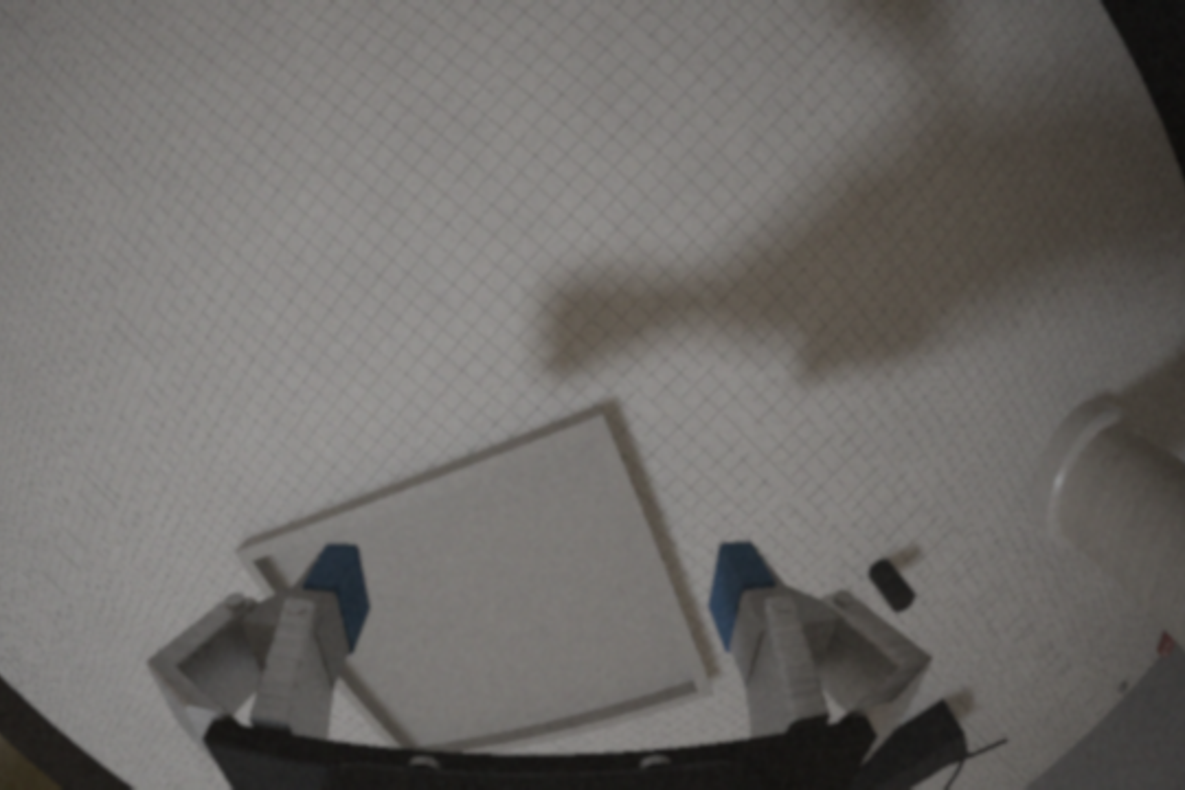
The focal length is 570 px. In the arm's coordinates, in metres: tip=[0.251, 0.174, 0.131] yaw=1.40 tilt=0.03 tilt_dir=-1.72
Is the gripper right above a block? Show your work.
Block: pixel (913, 751)
Where the gripper would land: (545, 439)
Offset right in the picture: about 0.251 m
Offset up in the picture: about -0.230 m
Picture right, in the arm's axes = (cos(yaw), sin(yaw)) = (cos(1.40), sin(1.40)) = (0.170, 0.985)
Picture up, in the arm's axes = (-sin(yaw), cos(yaw)) = (-0.985, 0.170)
Move = offset right * picture right + offset up * picture up = 0.251 * (0.170, 0.985) + (-0.230) * (-0.985, 0.170) = (0.269, 0.208) m
Goal = tip + move = (0.251, 0.174) + (0.269, 0.208) = (0.520, 0.382) m
Length of the move = sqrt(0.269^2 + 0.208^2) = 0.340 m
Lined up (within 0.02 m)? 0.340 >= 0.02, so no
